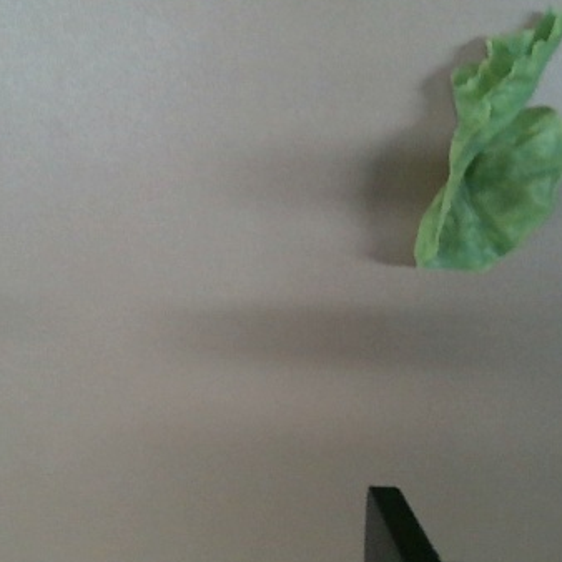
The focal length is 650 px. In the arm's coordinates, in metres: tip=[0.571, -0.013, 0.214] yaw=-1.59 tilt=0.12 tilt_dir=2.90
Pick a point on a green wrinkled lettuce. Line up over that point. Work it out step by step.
Green wrinkled lettuce: pixel (509, 150)
Going straight down, the gripper lands at: (210, 305)
Offset right in the picture ≈ 0.160 m
Offset up in the picture ≈ 0.086 m
Picture right, in the arm's axes = (cos(yaw), sin(yaw)) = (cos(-1.59), sin(-1.59)) = (-0.019, -1.000)
Picture up, in the arm's axes = (-sin(yaw), cos(yaw)) = (1.000, -0.019)
Move = offset right × picture right + offset up × picture up = 0.160 × (-0.019, -1.000) + 0.086 × (1.000, -0.019) = (0.083, -0.162) m
New position = tip + move = (0.571, -0.013) + (0.083, -0.162) = (0.654, -0.175) m
Length of the move = √(0.083² + (-0.162)²) = 0.182 m
Lined up before moving (within 0.02 m)? 0.182 ≥ 0.02, so no
